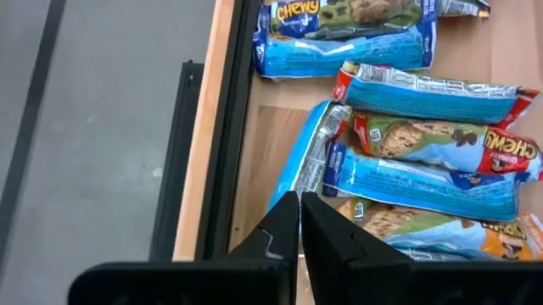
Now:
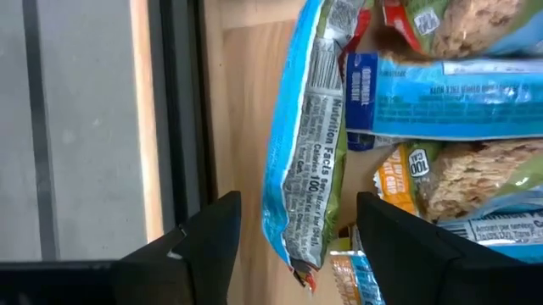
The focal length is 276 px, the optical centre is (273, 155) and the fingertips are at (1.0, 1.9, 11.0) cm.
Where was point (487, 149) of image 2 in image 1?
[394, 209]
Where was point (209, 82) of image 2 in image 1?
[245, 134]
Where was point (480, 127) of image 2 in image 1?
[391, 197]
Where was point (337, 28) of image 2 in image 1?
[328, 128]
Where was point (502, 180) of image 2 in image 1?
[397, 226]
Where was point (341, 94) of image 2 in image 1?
[323, 163]
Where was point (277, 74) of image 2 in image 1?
[289, 140]
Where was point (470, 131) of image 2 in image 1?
[386, 198]
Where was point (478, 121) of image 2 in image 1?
[390, 193]
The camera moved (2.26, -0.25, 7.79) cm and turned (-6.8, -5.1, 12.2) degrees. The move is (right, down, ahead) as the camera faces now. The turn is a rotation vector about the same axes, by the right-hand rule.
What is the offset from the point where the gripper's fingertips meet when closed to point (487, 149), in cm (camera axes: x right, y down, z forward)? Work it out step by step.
Match in image 1: (394, 209)
Lens distortion: small
Corrected for the turn = (394, 209) rotated by (6.8, 5.1, -12.2) degrees = (429, 147)
Disparity in x = 429 − 487 = -58 px
Pixels from centre = 429 − 273 = 156 px
Depth = (focal length × move right − pixels from centre × move ahead) ÷ disparity = (276 × 2.26 − 156 × 7.79) ÷ (-58) = (623.76 − 1215.24) ÷ (-58) = -591.48 ÷ (-58) = 10.2 cm
Right of the camera = (x − centre x) × depth ÷ focal length = (487 − 273) × 10.2 ÷ 276 = 7.9 cm
Down from the camera = (y − centre y) × depth ÷ focal length = (149 − 155) × 10.2 ÷ 276 = -0.2 cm
From the fingertips = (right, down, depth) − fingertips = (7.9, -0.2, 10.2) − (1.0, 1.9, 11.0) = (6.9, -2.1, -0.8) cm
Is that point where the fingertips would close? no
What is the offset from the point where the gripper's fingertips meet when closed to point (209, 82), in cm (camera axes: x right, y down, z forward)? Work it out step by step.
Match in image 1: (245, 134)
Lens distortion: small
Corrected for the turn = (245, 134) rotated by (6.8, 5.1, -12.2) degrees = (262, 105)
Disparity in x = 262 − 209 = 53 px
Pixels from centre = 262 − 273 = -11 px
Depth = (focal length × move right − pixels from centre × move ahead) ÷ disparity = (276 × 2.26 − (-11) × 7.79) ÷ 53 = (623.76 − (-85.69)) ÷ 53 = 709.45 ÷ 53 = 13.4 cm
Right of the camera = (x − centre x) × depth ÷ focal length = (209 − 273) × 13.4 ÷ 276 = -3.1 cm
Down from the camera = (y − centre y) × depth ÷ focal length = (82 − 155) × 13.4 ÷ 276 = -3.5 cm
From the fingertips = (right, down, depth) − fingertips = (-3.1, -3.5, 13.4) − (1.0, 1.9, 11.0) = (-4.1, -5.4, 2.4) cm
Is that point where the fingertips would close? no
